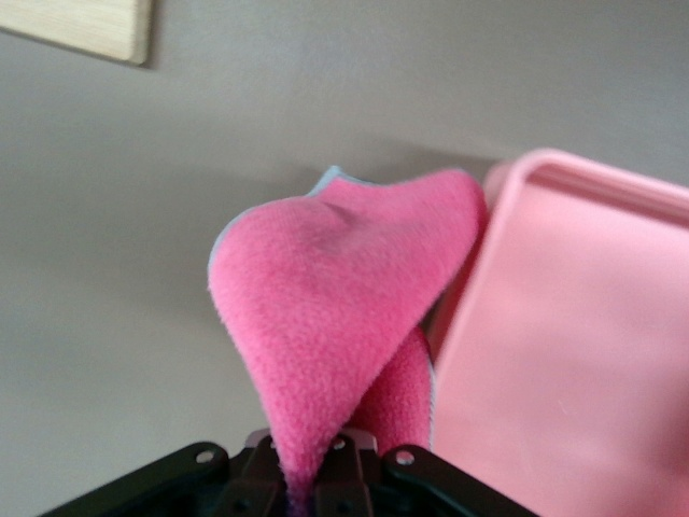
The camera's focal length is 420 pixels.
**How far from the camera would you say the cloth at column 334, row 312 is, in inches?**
5.3in

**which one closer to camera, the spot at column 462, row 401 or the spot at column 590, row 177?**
The spot at column 590, row 177

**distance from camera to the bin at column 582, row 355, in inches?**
11.6in

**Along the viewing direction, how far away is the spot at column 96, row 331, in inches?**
14.0in

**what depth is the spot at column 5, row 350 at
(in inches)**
14.9in

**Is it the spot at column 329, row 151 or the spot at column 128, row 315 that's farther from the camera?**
The spot at column 128, row 315

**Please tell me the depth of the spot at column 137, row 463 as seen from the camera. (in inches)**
15.5in

